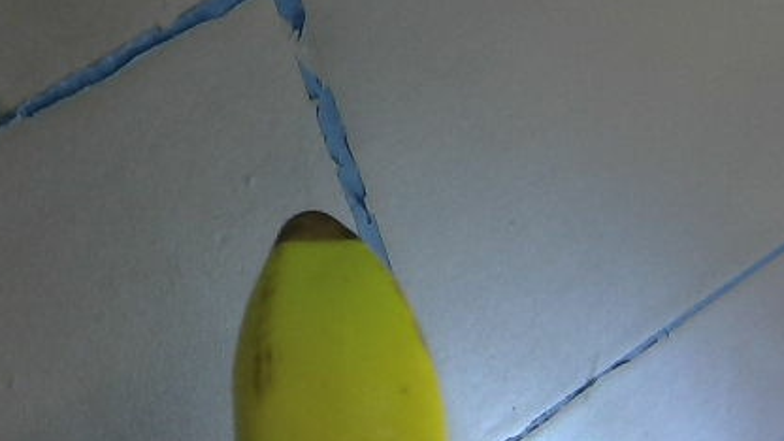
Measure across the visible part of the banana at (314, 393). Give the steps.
Physical size ≈ 3.5 cm
Endpoints: (233, 397), (438, 387)
Size in the image = √((438 - 233)² + (397 - 387)²) = 205 px
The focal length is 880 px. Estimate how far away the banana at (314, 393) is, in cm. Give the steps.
Depth = focal length · physical size / size in the image = 880 · 3.5 / 205 = 15.0 cm
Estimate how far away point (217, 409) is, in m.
0.42
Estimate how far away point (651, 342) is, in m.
0.60
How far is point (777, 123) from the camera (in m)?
0.53
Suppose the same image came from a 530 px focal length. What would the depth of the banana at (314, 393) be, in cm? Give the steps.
Depth = focal length · physical size / size in the image = 530 · 3.5 / 205 = 9.0 cm
